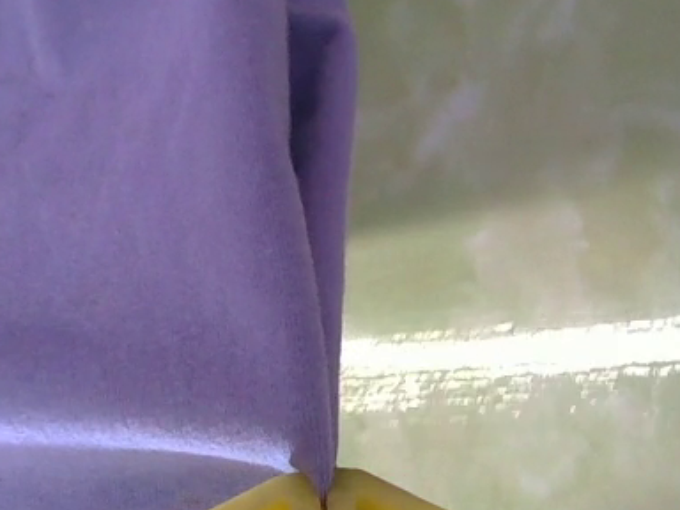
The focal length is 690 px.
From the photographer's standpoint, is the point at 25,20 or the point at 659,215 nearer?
the point at 659,215

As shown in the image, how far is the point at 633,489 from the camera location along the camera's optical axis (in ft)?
0.545

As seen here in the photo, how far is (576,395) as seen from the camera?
16.6 centimetres

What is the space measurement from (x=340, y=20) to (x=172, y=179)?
2.27 inches

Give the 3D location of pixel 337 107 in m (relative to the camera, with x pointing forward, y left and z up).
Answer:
(0.165, 0.001, 0.036)

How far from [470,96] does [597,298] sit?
0.054 meters

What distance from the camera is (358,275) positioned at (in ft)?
0.601

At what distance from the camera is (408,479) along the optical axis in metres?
0.194

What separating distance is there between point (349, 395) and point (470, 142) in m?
0.079

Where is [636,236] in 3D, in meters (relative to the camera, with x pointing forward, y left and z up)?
(0.150, -0.063, 0.004)

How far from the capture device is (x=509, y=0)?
0.147 metres

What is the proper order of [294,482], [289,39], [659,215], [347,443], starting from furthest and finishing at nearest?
[347,443]
[289,39]
[659,215]
[294,482]

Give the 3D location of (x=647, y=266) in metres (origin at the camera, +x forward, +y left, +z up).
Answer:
(0.150, -0.066, -0.002)

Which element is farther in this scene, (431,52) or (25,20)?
(25,20)

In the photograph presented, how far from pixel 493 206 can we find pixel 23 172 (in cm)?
13.9

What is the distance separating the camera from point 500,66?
5.99 inches

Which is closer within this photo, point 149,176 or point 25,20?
point 149,176

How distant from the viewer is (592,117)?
0.482ft

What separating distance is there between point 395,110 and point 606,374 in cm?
7.9

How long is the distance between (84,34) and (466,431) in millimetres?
155

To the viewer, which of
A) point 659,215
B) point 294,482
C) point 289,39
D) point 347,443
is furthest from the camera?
point 347,443

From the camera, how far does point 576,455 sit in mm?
170

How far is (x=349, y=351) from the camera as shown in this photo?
19.1cm
